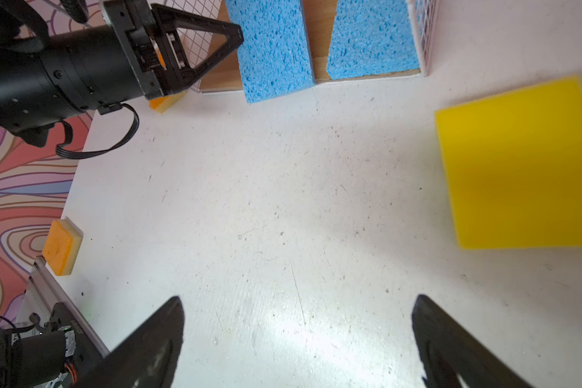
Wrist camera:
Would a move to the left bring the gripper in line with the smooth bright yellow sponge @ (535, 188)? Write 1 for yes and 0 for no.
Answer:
0
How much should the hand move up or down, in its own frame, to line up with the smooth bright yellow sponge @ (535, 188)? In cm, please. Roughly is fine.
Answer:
2 cm up
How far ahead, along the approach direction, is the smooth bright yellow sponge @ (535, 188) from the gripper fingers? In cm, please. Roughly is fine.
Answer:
5 cm
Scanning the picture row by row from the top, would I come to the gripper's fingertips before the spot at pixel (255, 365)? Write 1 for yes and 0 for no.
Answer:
1
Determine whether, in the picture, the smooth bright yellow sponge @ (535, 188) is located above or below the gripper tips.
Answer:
above
